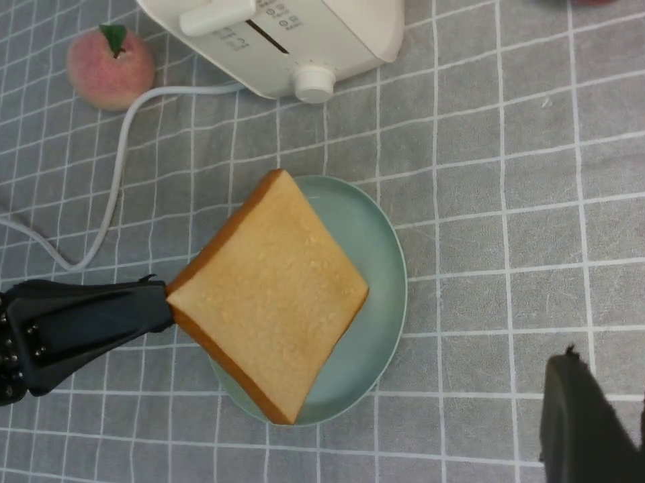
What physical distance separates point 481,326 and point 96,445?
0.385 metres

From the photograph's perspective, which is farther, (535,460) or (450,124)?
(450,124)

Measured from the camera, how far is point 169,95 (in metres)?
0.622

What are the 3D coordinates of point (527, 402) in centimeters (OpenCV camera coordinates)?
(12.8, 10.1, 37.0)

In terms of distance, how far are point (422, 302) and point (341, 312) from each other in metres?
0.061

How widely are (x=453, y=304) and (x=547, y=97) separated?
0.506 ft

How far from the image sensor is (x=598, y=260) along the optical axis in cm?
36.2

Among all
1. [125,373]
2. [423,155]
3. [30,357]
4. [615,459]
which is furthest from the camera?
[125,373]

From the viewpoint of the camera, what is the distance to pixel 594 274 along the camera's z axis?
36.2cm

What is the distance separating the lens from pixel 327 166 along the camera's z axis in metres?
0.500

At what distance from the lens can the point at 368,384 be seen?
1.377 ft

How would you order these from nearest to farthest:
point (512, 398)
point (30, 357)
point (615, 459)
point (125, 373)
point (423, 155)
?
1. point (615, 459)
2. point (30, 357)
3. point (512, 398)
4. point (423, 155)
5. point (125, 373)

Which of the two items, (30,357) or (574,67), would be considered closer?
(30,357)

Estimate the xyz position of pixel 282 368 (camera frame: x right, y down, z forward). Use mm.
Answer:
(-24, 76, 367)

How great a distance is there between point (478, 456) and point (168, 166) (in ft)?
1.278

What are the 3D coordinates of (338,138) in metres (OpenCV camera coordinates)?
(0.014, -0.084, 0.499)

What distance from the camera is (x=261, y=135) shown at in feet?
1.792

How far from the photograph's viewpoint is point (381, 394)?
429 millimetres

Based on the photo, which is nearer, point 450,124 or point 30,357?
point 30,357

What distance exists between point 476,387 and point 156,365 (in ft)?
0.974

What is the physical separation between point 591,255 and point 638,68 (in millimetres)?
122

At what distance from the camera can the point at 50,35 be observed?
0.773 metres

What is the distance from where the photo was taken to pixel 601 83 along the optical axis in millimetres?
384
